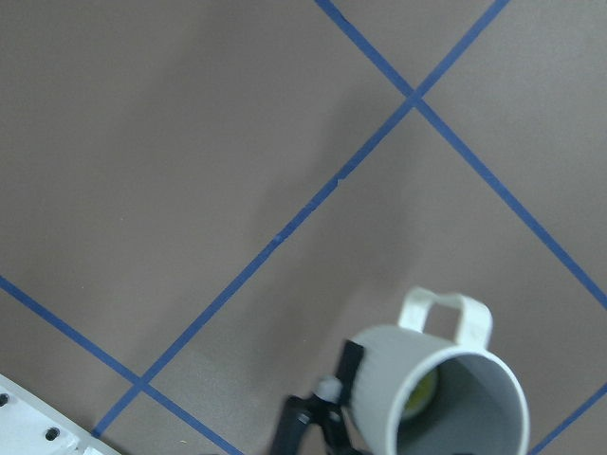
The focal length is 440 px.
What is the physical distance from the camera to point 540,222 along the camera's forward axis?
44.6 cm

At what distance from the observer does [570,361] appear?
48.4 cm

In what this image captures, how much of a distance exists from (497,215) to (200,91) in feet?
1.016

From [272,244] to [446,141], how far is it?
19.3cm

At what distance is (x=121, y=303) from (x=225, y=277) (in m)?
0.104

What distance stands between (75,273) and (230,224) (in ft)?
0.513

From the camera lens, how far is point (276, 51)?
39.2 centimetres

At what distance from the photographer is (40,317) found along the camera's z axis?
0.430m

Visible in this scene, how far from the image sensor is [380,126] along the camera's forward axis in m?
0.413

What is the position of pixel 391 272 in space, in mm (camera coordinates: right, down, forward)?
(88, 43, 446)

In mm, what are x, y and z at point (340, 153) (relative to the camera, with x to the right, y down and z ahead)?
(34, -73, 416)

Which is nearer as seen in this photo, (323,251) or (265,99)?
(265,99)

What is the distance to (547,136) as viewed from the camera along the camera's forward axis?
0.427 meters

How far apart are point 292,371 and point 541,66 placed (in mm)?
384

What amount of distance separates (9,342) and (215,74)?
330 mm

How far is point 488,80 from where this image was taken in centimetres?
41.1

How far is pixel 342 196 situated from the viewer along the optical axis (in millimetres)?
426

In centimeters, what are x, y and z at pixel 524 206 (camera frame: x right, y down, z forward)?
(22.0, -2.4, 44.1)

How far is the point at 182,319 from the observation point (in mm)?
441

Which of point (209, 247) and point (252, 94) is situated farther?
point (209, 247)

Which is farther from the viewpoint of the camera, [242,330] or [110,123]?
[242,330]
